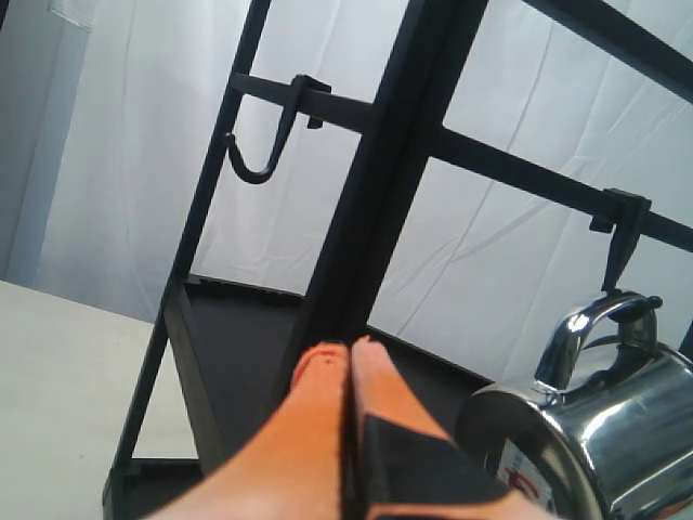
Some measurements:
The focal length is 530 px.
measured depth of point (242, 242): 32in
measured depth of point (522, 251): 32in
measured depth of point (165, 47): 27in
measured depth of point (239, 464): 3in
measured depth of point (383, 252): 7in
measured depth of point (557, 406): 9in
